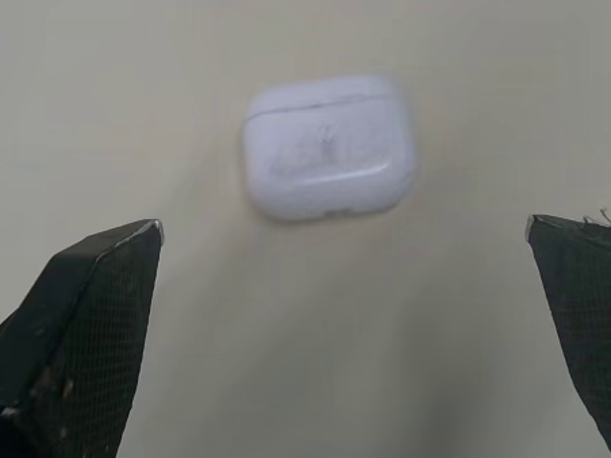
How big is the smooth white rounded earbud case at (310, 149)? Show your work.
Real size: about 4.7 cm
Edges: (244, 158), (412, 137)
Apparent size = sqrt((412 - 244)^2 + (158 - 137)^2) = 169 px
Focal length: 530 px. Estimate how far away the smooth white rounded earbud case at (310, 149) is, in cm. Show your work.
Depth = focal length * real size / apparent size = 530 * 4.7 / 169 = 14.7 cm
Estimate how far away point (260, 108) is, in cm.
15.4
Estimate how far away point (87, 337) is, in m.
0.066
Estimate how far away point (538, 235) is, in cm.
9.7
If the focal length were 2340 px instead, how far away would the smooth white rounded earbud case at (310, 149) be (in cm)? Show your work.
Depth = focal length * real size / apparent size = 2340 * 4.7 / 169 = 65.1 cm
